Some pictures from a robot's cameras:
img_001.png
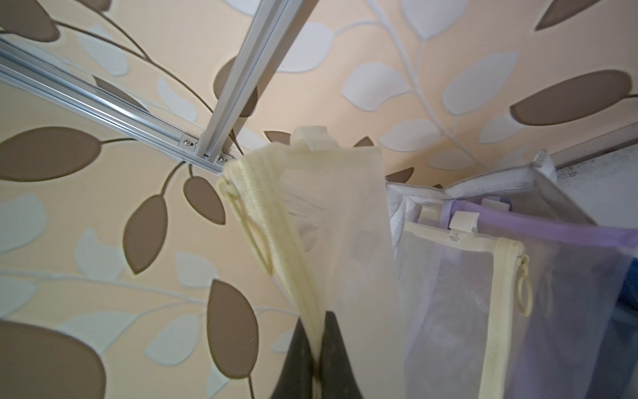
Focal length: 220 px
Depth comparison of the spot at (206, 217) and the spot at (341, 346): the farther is the spot at (206, 217).
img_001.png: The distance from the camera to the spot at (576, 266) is 12.7 cm.
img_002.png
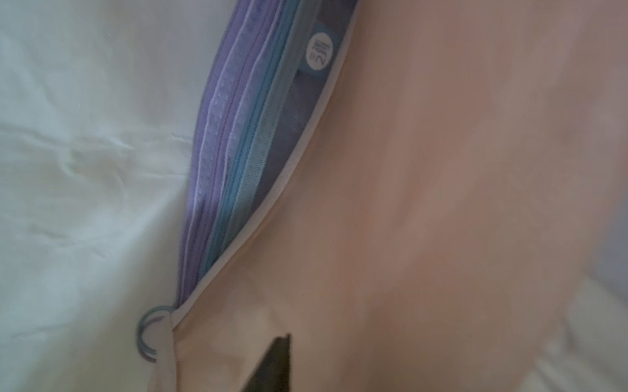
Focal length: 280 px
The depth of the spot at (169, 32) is 10.4 cm.
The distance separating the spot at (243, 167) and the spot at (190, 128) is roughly 2.7 cm.
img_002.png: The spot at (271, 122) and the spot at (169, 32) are 4.5 cm apart.
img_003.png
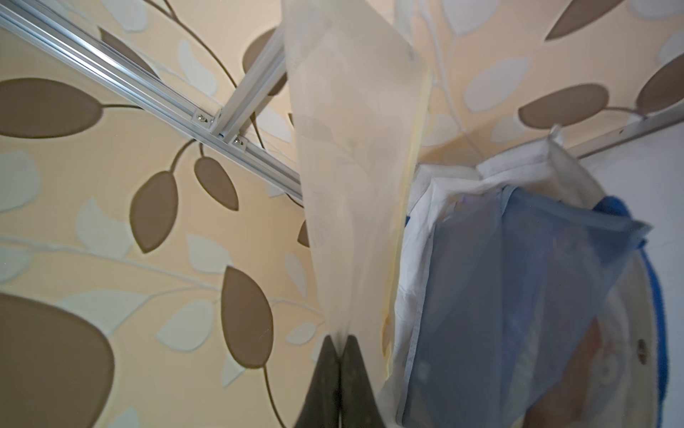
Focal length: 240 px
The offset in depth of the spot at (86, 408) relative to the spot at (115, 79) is -9.8 cm.
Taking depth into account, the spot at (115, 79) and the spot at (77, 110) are 6.2 cm apart.
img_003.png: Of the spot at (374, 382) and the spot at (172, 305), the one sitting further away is the spot at (172, 305).
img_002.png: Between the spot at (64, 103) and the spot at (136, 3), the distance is 3.8 cm.
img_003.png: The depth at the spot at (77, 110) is 30.4 cm.
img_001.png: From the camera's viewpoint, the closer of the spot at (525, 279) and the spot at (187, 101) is the spot at (525, 279).
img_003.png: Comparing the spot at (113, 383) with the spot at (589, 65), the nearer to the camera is the spot at (113, 383).
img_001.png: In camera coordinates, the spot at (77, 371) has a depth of 25.7 cm.
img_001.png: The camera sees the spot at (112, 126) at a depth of 35.6 cm.
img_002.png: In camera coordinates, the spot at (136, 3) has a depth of 9.5 cm.
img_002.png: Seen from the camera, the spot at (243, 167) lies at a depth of 12.3 cm.
